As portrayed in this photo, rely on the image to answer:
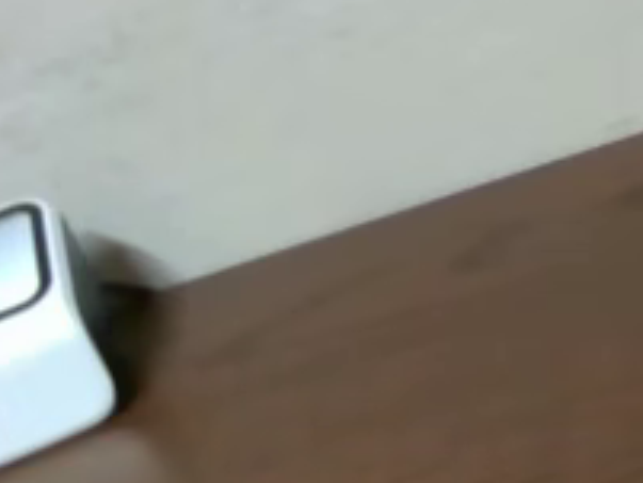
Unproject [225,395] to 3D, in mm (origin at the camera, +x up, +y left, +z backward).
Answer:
(-75, 44, -520)

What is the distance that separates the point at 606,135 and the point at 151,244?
279 millimetres

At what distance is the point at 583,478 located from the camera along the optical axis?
1.184 ft

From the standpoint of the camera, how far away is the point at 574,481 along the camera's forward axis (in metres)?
0.36

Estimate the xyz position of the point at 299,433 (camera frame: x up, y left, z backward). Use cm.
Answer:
(-8.5, 0.8, -46.4)

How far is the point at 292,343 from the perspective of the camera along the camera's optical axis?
1.769ft

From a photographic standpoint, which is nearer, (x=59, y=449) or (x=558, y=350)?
(x=558, y=350)

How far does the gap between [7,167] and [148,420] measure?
0.634ft

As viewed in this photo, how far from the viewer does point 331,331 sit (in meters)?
0.53

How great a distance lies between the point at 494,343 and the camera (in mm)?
464

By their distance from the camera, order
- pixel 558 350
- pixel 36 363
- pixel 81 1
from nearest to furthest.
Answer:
1. pixel 558 350
2. pixel 36 363
3. pixel 81 1

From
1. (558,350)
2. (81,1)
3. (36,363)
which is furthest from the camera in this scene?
(81,1)

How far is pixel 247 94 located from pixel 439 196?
0.12 metres

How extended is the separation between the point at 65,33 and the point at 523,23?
0.808 ft

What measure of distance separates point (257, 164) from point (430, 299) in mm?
155

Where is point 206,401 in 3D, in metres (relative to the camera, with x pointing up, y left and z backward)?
(-0.078, 0.053, -0.521)

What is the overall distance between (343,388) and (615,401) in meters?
0.14

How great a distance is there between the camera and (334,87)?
0.60m

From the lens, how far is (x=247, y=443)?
0.47 metres

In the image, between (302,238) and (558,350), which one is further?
(302,238)

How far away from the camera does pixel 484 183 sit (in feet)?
2.04

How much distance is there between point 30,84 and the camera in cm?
61.7
